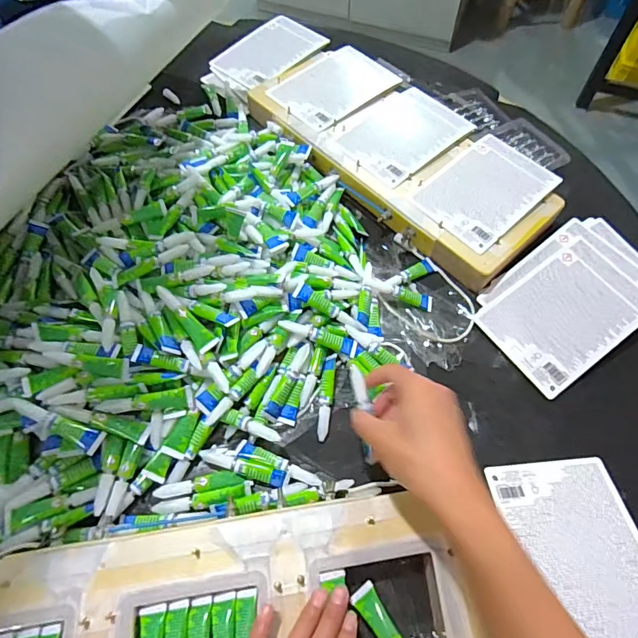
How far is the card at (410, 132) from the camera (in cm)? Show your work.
Endpoints: (327, 144), (475, 127)
Actual span ~ 19.9 cm
Span in the image = sqrt((475 - 327)**2 + (144 - 127)**2) = 149 px
Focal length ~ 450 px
Distance from the camera = focal length * actual span / span in the image = 450 * 19.9 / 149 = 60.1 cm
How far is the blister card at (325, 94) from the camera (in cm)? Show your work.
Endpoints: (265, 93), (401, 79)
Actual span ~ 19.7 cm
Span in the image = sqrt((401 - 265)**2 + (93 - 79)**2) = 137 px
Distance from the camera = focal length * actual span / span in the image = 450 * 19.7 / 137 = 64.7 cm
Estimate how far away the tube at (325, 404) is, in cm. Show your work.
Endpoints: (331, 355), (320, 442)
Actual span ~ 8.6 cm
Span in the image = sqrt((331 - 320)**2 + (442 - 355)**2) = 88 px
Distance from the camera = focal length * actual span / span in the image = 450 * 8.6 / 88 = 44.0 cm
